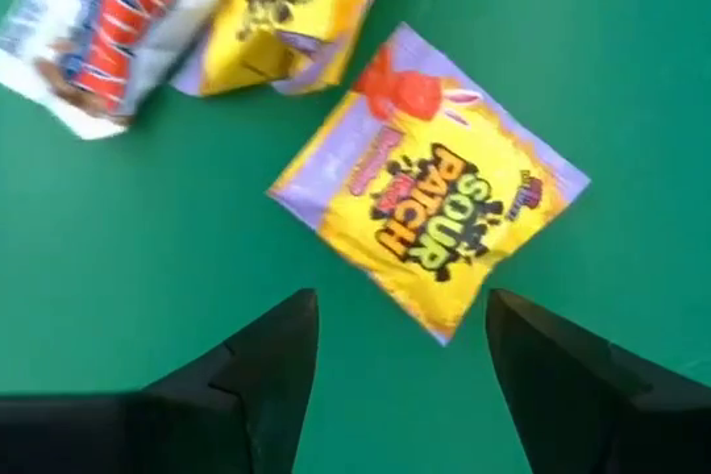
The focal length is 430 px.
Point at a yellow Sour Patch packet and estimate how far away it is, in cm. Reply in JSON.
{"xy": [428, 202], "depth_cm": 13.6}
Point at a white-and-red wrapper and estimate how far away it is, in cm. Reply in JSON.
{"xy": [96, 59], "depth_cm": 13.4}
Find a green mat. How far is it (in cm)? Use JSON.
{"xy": [656, 79], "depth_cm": 13.8}
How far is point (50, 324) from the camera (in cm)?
17.2
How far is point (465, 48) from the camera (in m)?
0.142
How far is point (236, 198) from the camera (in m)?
0.157
